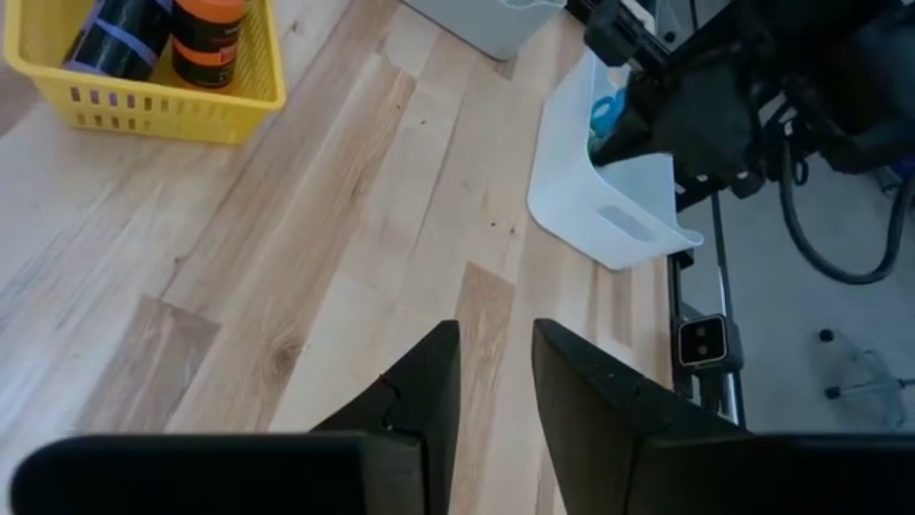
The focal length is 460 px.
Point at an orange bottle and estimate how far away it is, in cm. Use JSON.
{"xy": [205, 45], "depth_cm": 25.0}
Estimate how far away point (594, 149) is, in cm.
40.4
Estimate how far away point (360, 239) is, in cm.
31.2
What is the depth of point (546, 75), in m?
0.52
